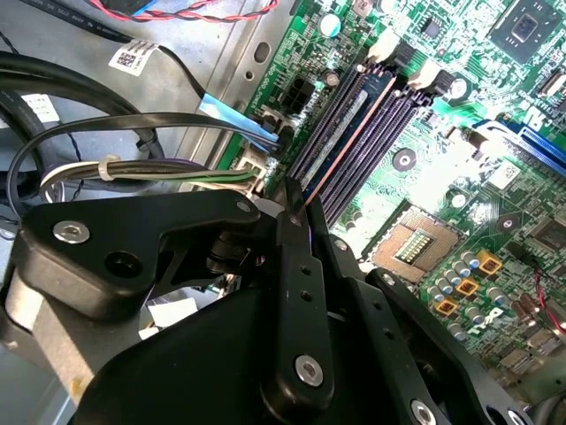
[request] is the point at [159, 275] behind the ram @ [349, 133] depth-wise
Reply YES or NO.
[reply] NO
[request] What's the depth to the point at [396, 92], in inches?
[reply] 6.0
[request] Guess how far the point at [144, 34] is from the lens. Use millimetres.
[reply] 156
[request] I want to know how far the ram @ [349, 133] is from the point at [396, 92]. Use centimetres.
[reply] 2.6
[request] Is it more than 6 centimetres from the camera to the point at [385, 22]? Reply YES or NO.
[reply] YES
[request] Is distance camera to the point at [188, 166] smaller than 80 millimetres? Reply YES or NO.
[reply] NO
